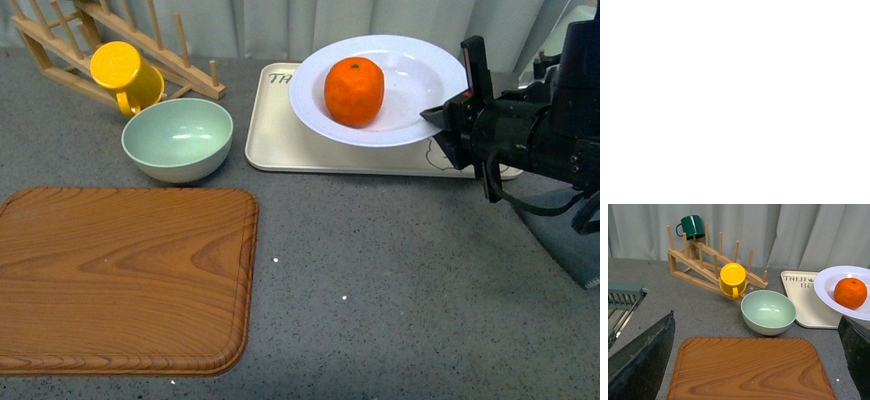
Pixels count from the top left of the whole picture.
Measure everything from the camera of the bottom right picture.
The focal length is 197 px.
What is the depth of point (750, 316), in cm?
51.1
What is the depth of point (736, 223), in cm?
68.4
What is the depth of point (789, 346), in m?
0.446
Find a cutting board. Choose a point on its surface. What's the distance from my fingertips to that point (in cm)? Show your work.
Where the fingertips would meet: at (757, 320), depth ~ 10.2 cm
Cutting board: at (747, 371), depth ~ 38.8 cm
Forward = object depth - fingertip depth = 38.8 - 10.2 = 28.6 cm
Right of the fingertips ~ 1.0 cm
Down from the fingertips ~ 15.3 cm
Straight-line distance = sqrt(forward**2 + right**2 + down**2) = sqrt(28.6**2 + 1.0**2 + 15.3**2) = 32.5 cm
